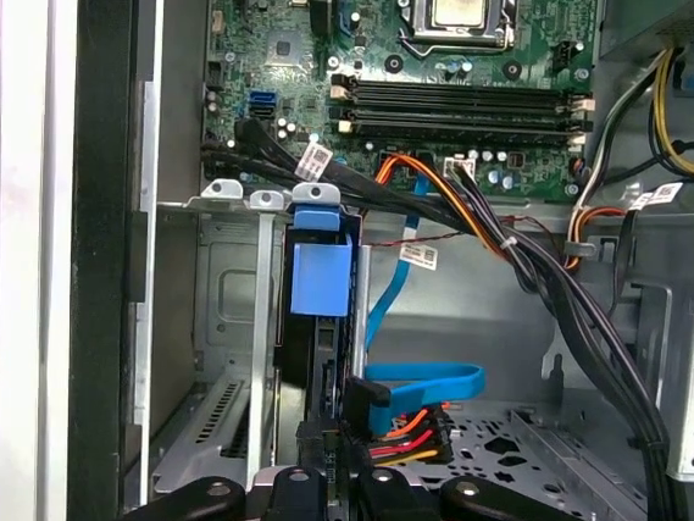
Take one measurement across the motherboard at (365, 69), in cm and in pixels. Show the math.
Physical span ≈ 24.6 cm
Opposite edges: (206, 62), (589, 81)
Span in pixels = √((589 - 206)² + (81 - 62)²) = 383 px
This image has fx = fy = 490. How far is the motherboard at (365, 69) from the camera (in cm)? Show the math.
Distance = focal length · physical span / span in pixels = 490 · 24.6 / 383 = 31.5 cm
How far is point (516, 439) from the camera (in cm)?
30.1
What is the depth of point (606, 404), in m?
0.284
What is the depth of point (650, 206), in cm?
24.1
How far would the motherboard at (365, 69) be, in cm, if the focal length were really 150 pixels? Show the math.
Distance = focal length · physical span / span in pixels = 150 · 24.6 / 383 = 9.6 cm
